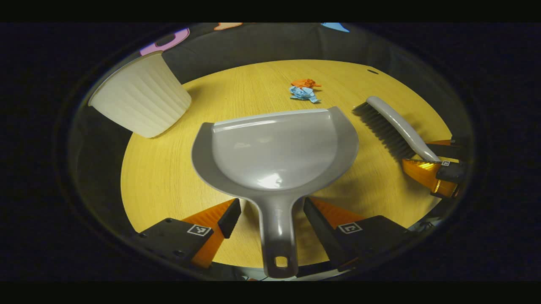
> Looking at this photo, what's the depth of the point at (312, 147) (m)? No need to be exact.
0.18 metres.
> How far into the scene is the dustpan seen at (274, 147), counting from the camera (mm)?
184 millimetres.
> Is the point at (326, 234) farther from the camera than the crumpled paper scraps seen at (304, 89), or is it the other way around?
The crumpled paper scraps seen at (304, 89).
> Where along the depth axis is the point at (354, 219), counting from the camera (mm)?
81 millimetres.
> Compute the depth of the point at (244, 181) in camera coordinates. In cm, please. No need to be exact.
17 centimetres.
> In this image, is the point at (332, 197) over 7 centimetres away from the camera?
Yep.
